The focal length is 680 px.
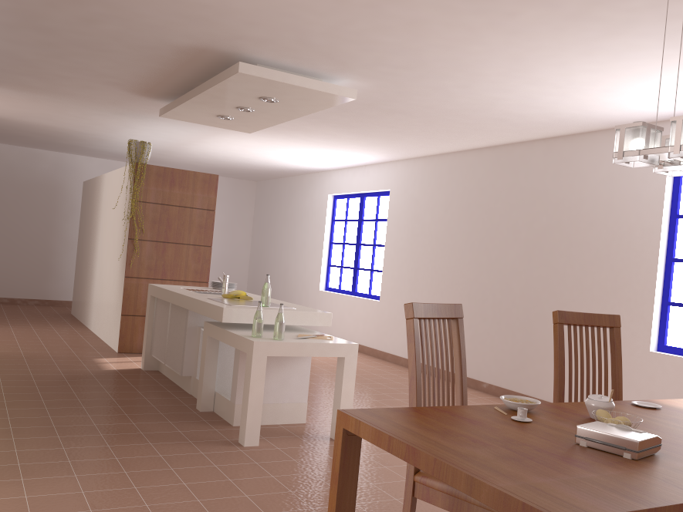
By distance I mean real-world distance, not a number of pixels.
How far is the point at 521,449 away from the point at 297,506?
1.77 m

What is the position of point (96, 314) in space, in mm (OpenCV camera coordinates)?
(-2999, 726, 8479)

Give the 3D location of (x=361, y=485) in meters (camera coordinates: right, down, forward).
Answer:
(0.11, 1.22, 3.63)

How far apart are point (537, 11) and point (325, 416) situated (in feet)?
10.5

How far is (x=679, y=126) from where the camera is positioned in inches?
77.8

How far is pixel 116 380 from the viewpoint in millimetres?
5799

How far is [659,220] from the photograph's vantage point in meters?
5.22

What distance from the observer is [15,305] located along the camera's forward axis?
10.8 m

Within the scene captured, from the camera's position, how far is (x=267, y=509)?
3173 millimetres

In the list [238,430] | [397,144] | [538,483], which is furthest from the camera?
[397,144]

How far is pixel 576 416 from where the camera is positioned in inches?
89.4

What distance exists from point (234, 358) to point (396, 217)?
4.24m

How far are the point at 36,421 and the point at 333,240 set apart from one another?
6278 millimetres

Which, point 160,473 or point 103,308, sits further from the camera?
point 103,308

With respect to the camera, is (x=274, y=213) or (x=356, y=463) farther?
(x=274, y=213)

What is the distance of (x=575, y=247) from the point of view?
594 centimetres

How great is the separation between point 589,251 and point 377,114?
2185mm

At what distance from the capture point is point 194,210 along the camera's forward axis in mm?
7520

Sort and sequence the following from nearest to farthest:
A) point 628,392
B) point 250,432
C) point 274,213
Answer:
point 250,432 < point 628,392 < point 274,213

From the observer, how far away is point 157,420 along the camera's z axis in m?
4.60

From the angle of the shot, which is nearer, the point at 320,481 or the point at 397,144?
the point at 320,481

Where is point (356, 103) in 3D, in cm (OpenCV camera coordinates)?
(13, -127, 572)

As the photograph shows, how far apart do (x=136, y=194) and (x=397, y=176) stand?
3.17 meters
